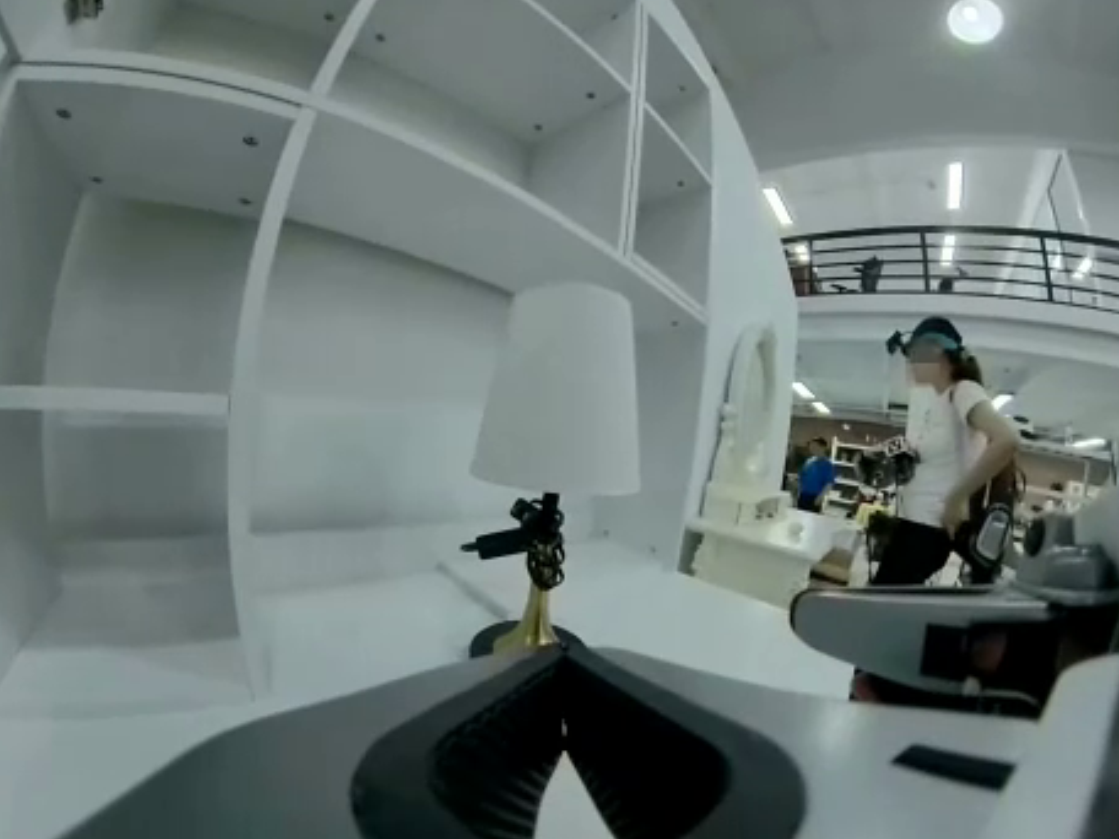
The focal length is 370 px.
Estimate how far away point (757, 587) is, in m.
1.114
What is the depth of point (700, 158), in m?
0.664
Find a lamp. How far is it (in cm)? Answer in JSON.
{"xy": [558, 428], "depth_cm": 28.7}
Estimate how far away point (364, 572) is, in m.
0.521
